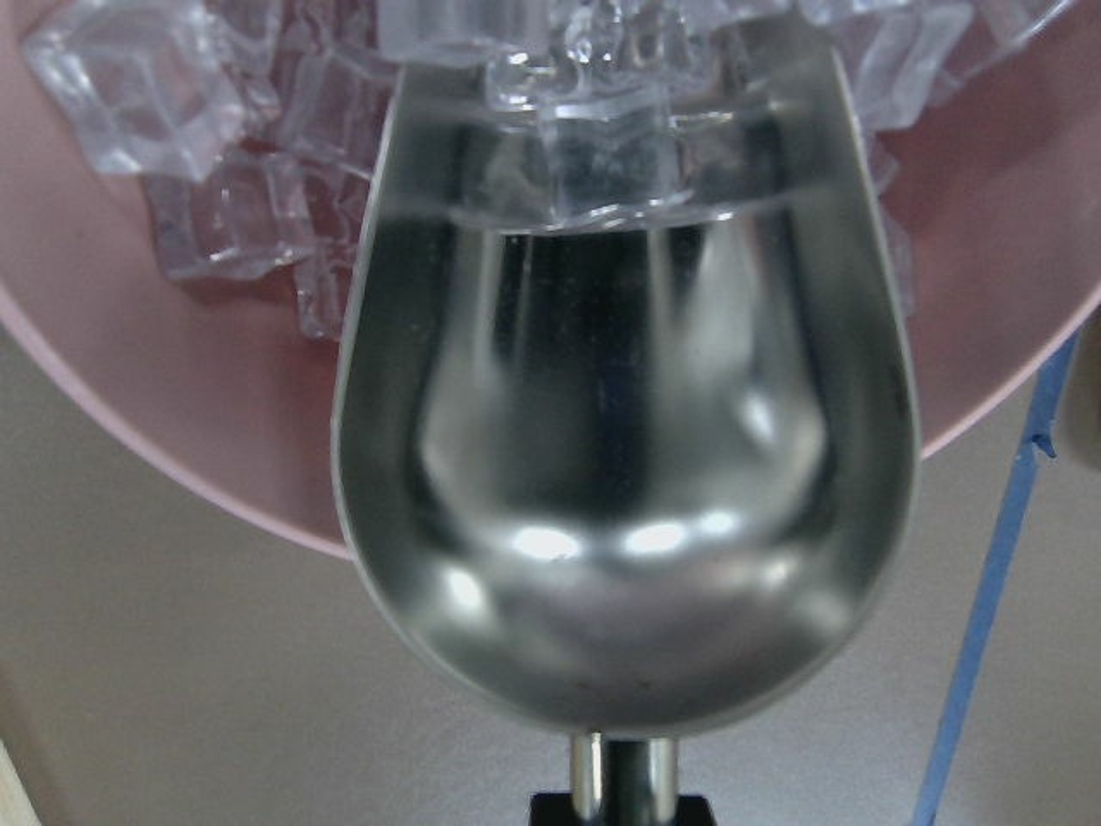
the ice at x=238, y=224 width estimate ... 2.9 centimetres
